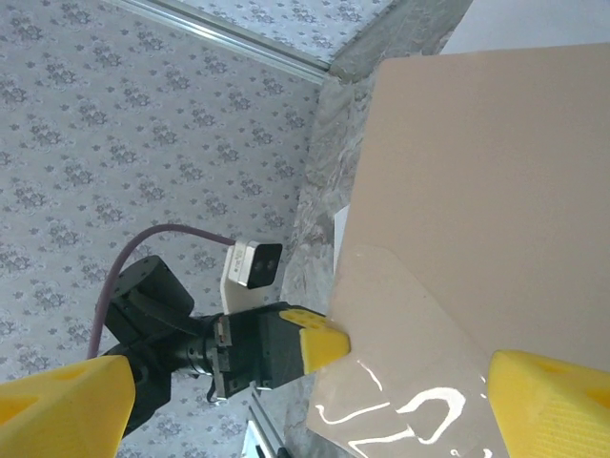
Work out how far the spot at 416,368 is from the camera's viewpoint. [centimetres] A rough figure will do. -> 26 centimetres.
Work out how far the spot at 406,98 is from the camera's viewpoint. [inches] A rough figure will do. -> 11 inches.
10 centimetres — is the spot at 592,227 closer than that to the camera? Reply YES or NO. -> NO.
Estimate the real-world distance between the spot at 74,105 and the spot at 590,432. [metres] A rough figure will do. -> 0.82 metres.
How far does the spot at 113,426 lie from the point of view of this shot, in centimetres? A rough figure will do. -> 9 centimetres.
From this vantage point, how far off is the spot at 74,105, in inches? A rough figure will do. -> 27 inches.
